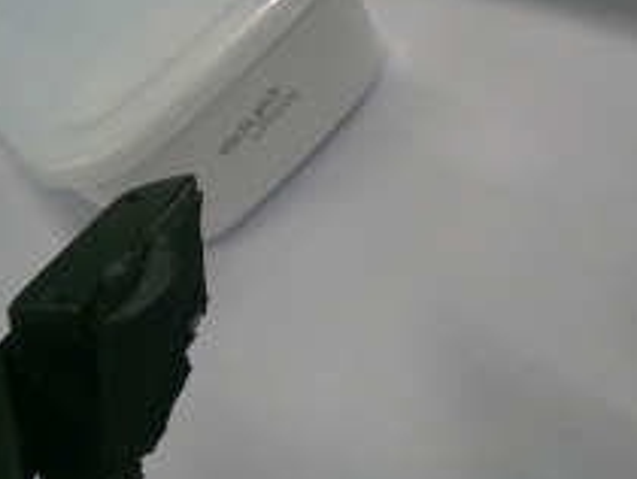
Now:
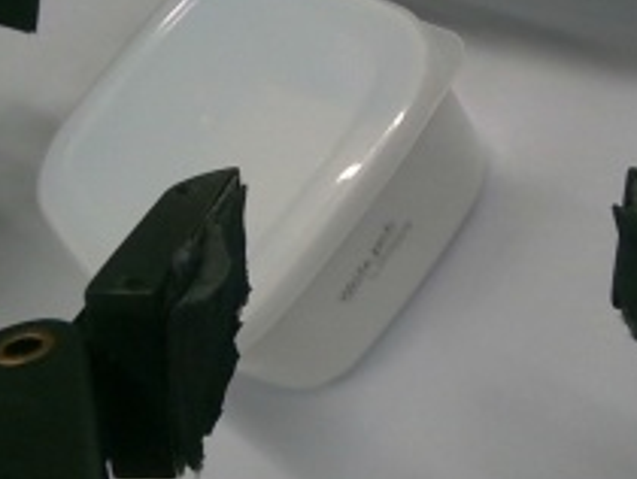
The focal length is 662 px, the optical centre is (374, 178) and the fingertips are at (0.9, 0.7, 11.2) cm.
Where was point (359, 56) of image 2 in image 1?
out of view
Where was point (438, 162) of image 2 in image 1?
[331, 36]
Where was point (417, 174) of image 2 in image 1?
[308, 45]
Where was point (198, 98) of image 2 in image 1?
out of view
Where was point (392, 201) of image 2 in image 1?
[279, 63]
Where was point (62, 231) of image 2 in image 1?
out of view
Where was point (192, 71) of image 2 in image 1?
out of view
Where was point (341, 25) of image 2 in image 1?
out of view
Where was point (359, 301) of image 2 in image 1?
[238, 159]
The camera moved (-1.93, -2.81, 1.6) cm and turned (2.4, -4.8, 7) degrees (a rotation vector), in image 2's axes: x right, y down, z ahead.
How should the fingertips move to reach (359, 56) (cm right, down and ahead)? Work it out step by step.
Same point in image 1: out of view, so can't triangulate
Depth by eye ≈ 17.9 cm
Right of the camera = (x - centre x) * depth / focal length = (359 - 374) * 17.9 / 662 = -0.4 cm
Down from the camera = (y - centre y) * depth / focal length = (56 - 178) * 17.9 / 662 = -3.3 cm
Offset = (right, down, depth) - fingertips = (-0.4, -3.3, 17.9) - (0.9, 0.7, 11.2) = (-1.3, -4.0, 6.7) cm
Would closing now pinch that exact spot? no
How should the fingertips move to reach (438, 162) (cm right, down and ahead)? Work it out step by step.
Same point in image 1: (331, 36)
Lens distortion: small
With the camera's turn undone = (331, 36) rotated by (-2.4, 4.8, -7) degrees = (371, 68)
Disparity in y = 68 - 162 = -94 px
Pixels from centre = 68 - 178 = -110 px
Depth = (focal length * move down - pixels from centre * move ahead) / disparity = (662 * (-2.81) - (-110) * 1.6) / (-94) = (-1860.22 - (-176)) / (-94) = -1684.22 / (-94) = 17.9 cm
Right of the camera = (x - centre x) * depth / focal length = (438 - 374) * 17.9 / 662 = 1.7 cm
Down from the camera = (y - centre y) * depth / focal length = (162 - 178) * 17.9 / 662 = -0.4 cm
Offset = (right, down, depth) - fingertips = (1.7, -0.4, 17.9) - (0.9, 0.7, 11.2) = (0.8, -1.1, 6.7) cm
Would closing now pinch that exact spot? no
